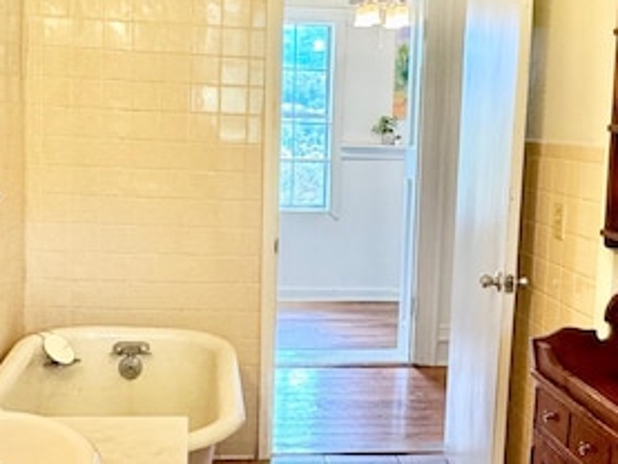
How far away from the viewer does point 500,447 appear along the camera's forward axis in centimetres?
300

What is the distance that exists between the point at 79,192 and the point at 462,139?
1.57 m

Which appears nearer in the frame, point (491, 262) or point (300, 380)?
point (491, 262)

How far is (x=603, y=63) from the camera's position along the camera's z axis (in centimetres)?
254

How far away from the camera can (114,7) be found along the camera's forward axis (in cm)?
343

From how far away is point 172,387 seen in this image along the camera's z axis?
3.42m

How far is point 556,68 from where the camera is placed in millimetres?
2895

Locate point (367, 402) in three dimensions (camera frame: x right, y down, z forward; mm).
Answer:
(300, 881, 4450)

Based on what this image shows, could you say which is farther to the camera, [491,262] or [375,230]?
[375,230]

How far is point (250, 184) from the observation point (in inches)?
141

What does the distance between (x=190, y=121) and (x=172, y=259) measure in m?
0.57

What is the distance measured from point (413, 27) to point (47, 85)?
2.66 metres

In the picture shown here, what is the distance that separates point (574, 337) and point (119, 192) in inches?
76.8

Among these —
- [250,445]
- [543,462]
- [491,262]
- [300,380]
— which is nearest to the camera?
[543,462]

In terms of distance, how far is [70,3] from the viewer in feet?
11.2

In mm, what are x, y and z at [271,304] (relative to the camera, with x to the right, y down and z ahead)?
(-159, 305, 3625)

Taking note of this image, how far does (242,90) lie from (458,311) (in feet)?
4.12

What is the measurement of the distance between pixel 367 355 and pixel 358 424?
1.18 m

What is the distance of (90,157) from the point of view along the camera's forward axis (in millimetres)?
3499

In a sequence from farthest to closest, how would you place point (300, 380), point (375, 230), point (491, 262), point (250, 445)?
1. point (375, 230)
2. point (300, 380)
3. point (250, 445)
4. point (491, 262)

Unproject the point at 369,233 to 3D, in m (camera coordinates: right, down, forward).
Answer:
(0.48, 0.01, 6.89)

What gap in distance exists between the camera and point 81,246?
354cm
